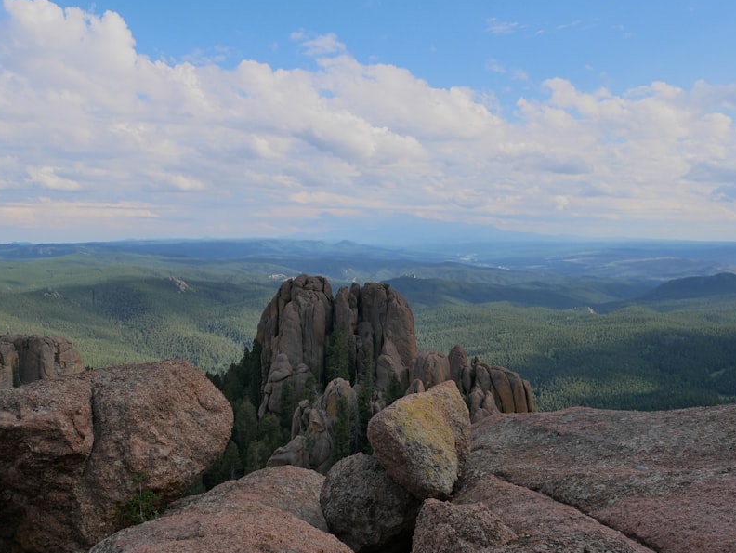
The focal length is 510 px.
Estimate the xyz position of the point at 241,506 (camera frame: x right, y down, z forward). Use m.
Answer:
(-3.70, 6.67, 14.68)

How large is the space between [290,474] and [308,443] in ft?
150

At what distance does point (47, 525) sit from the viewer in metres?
13.6

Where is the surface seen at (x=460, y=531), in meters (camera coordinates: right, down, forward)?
(1.99, 5.60, 11.43)

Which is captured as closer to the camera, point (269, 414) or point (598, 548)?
point (598, 548)

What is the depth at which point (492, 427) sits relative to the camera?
24.5 meters

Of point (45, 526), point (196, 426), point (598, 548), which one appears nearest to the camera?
point (598, 548)

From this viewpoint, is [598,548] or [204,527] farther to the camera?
[204,527]

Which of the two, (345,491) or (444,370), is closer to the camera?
(345,491)

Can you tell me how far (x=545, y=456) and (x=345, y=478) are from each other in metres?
7.86

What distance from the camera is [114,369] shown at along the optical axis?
1705cm

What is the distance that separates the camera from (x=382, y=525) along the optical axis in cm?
1648

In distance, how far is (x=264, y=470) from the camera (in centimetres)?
1938

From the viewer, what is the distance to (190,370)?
57.6 ft

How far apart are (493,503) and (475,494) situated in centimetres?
124

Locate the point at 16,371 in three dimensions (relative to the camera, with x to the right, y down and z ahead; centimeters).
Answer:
(-5416, 1474, 7551)

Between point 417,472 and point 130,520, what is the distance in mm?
8567

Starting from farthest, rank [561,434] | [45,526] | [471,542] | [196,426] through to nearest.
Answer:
[561,434] > [196,426] > [45,526] > [471,542]

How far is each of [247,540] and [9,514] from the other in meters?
7.38

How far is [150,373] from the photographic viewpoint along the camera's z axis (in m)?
16.4

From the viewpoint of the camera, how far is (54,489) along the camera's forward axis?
13614 millimetres

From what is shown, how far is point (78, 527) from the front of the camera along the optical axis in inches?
538

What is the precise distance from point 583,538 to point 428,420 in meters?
8.92
